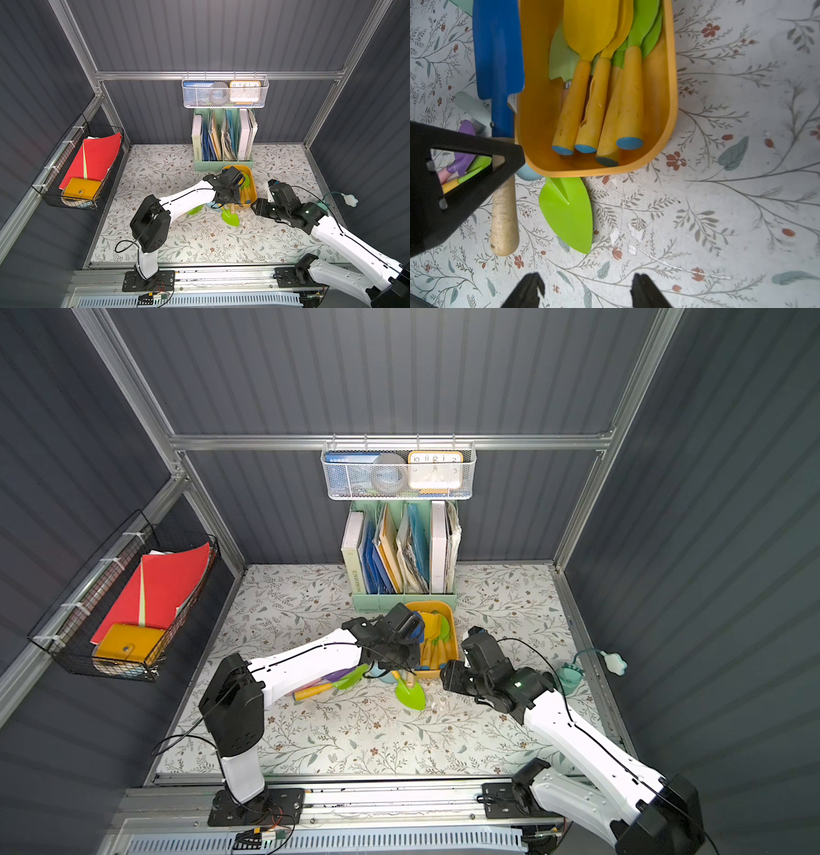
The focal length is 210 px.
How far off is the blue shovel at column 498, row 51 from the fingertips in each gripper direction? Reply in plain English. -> To get to the blue shovel at column 498, row 51: 0.073 metres to the left, 0.092 metres up and 0.123 metres forward.
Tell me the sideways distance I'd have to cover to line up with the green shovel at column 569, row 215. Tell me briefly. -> 0.026 metres to the left or so.
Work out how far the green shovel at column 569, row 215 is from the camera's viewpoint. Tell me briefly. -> 0.266 metres from the camera.
